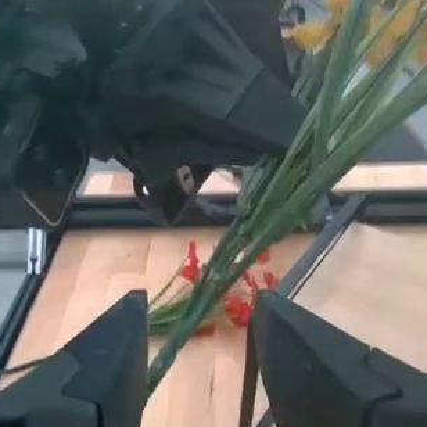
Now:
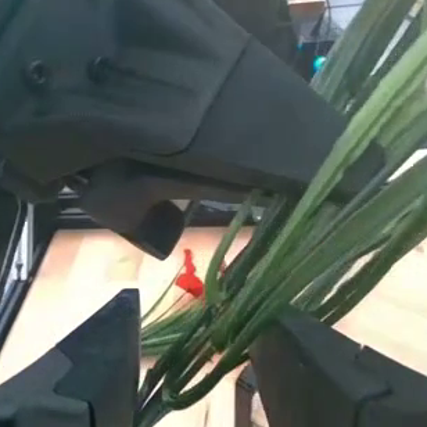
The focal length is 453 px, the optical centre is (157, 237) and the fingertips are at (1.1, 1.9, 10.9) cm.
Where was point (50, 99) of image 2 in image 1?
[149, 83]
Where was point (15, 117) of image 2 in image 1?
[128, 90]
